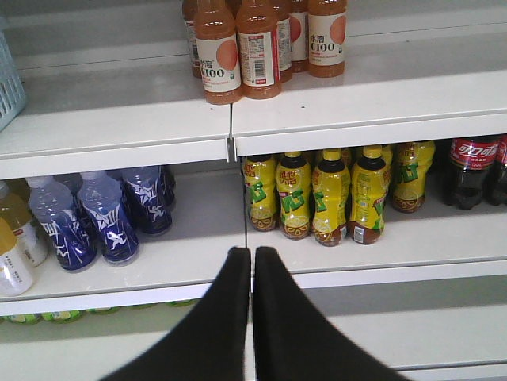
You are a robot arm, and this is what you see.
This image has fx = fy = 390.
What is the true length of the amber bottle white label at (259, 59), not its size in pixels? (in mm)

roughly 80 mm

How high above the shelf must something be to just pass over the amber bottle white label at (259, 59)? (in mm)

roughly 395 mm

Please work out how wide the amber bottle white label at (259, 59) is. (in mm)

roughly 57 mm

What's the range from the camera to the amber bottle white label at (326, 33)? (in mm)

roughly 655 mm

